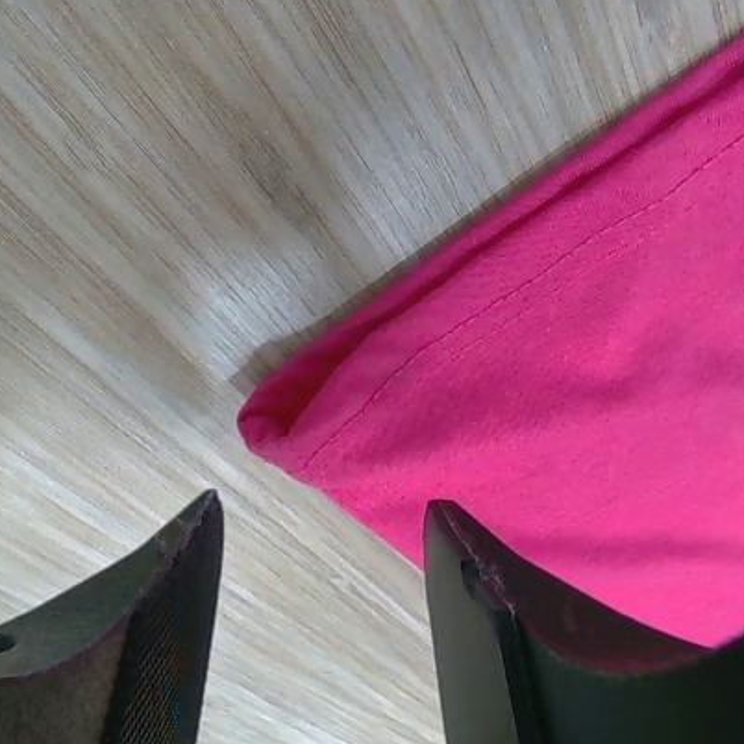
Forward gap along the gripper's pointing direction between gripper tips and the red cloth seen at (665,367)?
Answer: About 3.9 centimeters along the axis.
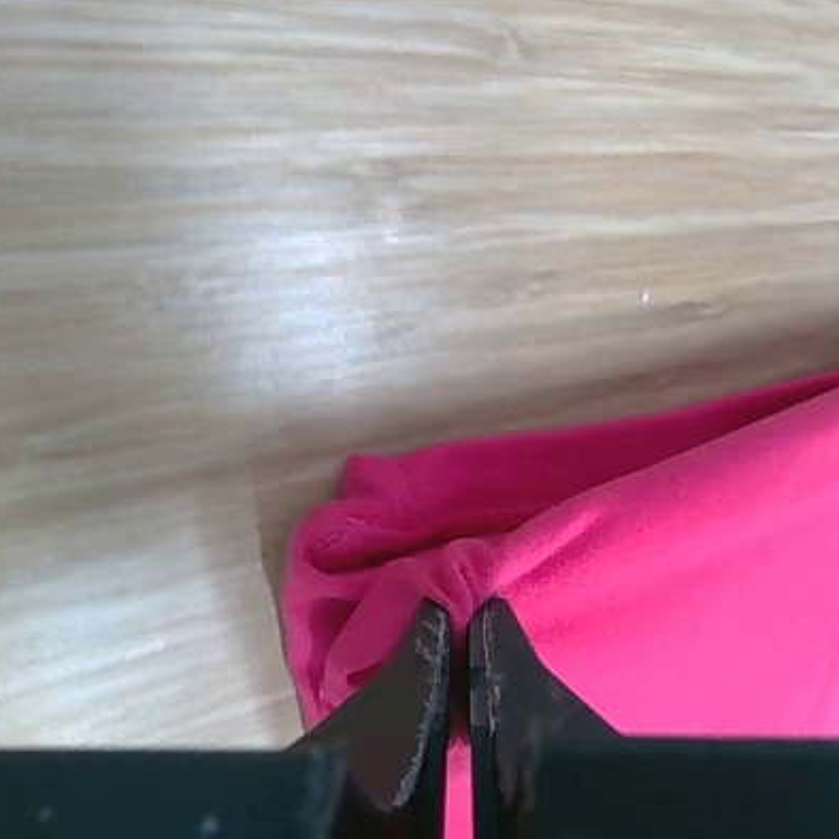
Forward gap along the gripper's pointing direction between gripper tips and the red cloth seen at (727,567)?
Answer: About 4.2 centimeters along the axis.
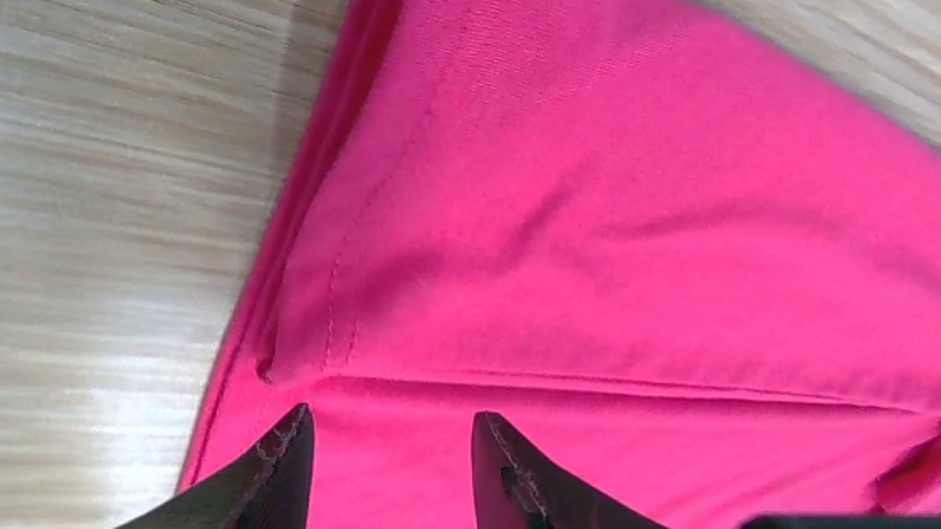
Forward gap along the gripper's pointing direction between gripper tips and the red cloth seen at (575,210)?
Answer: About 5.6 centimeters along the axis.
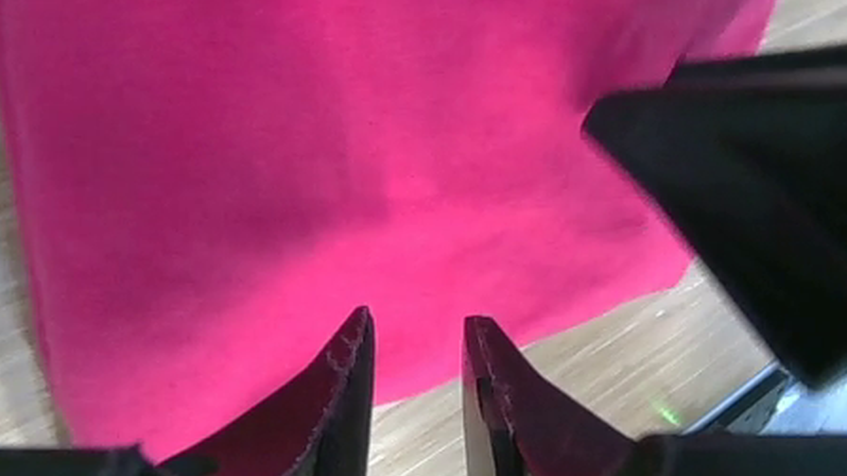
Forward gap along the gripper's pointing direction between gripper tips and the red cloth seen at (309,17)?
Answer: About 3.4 centimeters along the axis.
